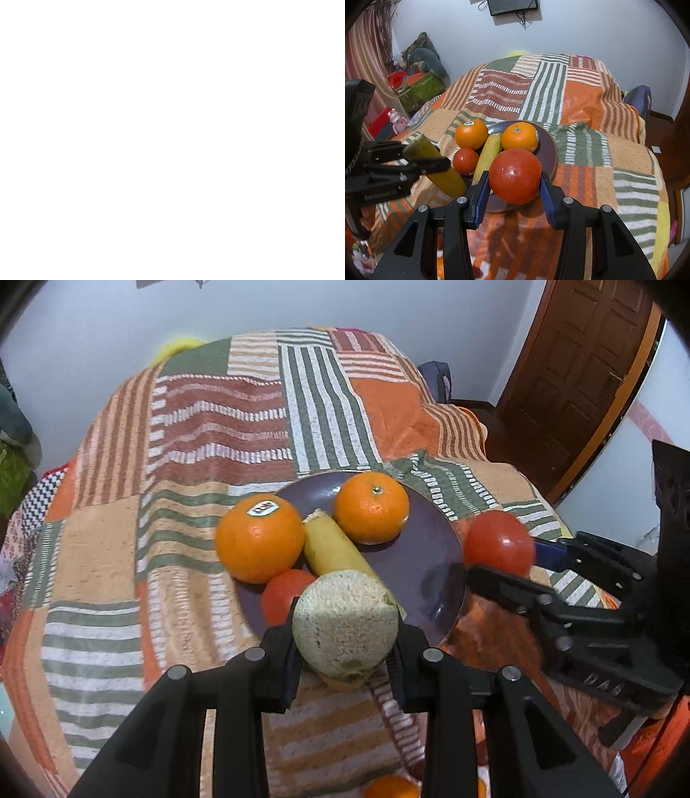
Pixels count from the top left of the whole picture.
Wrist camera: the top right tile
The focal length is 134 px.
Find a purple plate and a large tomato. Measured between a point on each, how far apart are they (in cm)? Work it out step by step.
Purple plate: at (551, 148), depth ≈ 21.1 cm
Large tomato: at (515, 176), depth ≈ 9.2 cm
Difference across the image ≈ 6.1 cm
Depth difference = 21.1 − 9.2 = 11.9 cm
Total distance = √(difference across the image² + depth difference²) = √(6.1² + 11.9²) = 13.4 cm
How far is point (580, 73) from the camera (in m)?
0.363
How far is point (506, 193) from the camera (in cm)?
9.3
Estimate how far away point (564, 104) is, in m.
0.306
